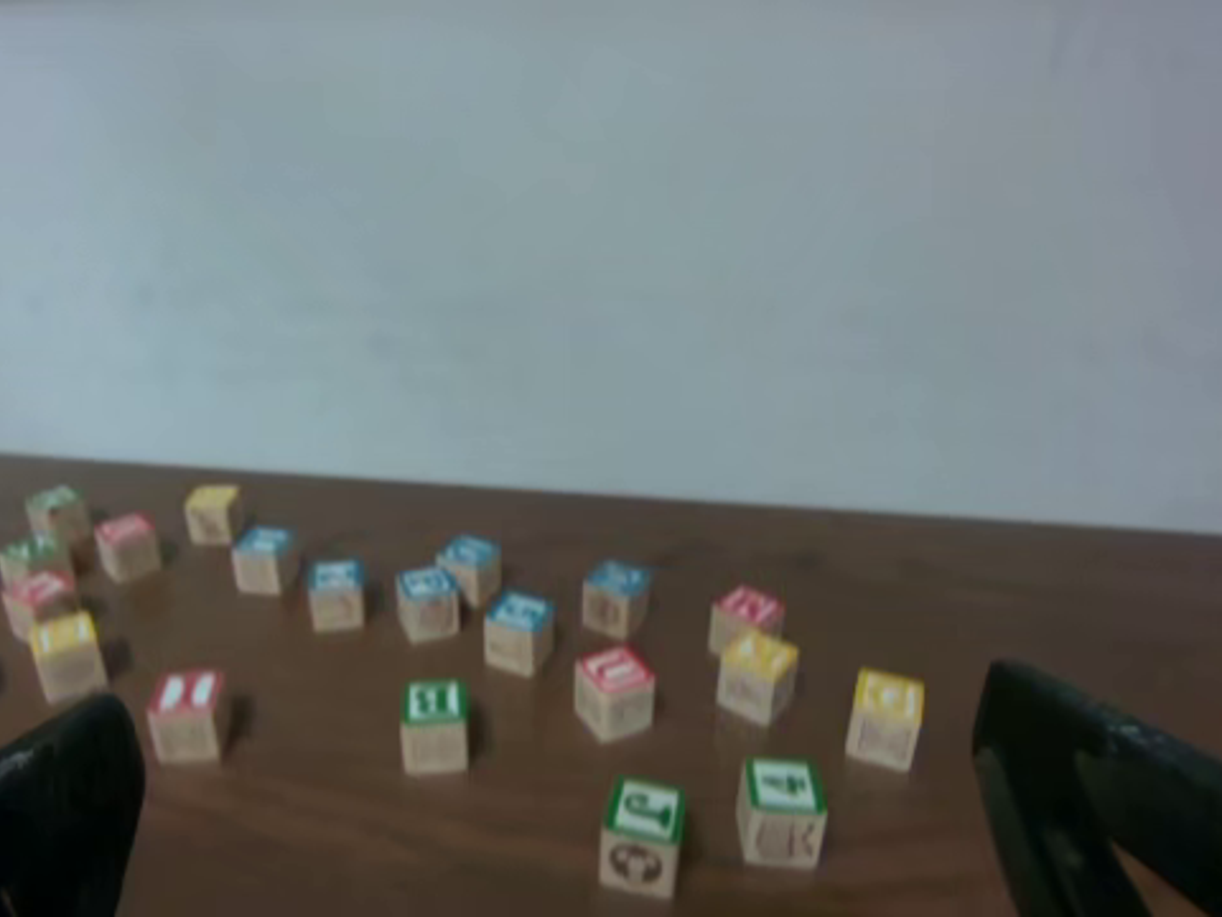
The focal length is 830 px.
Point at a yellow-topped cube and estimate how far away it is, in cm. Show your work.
Position in the image: (889, 696)
Endpoints: (876, 762), (895, 675)
Size in pixels = √((895 − 876)² + (762 − 675)²) = 89 px
Physical size ≈ 4.2 cm
Depth = focal length × physical size / size in pixels = 830 × 4.2 / 89 = 39.2 cm
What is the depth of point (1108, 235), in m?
0.544
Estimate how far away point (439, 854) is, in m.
0.349
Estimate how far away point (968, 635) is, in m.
0.491
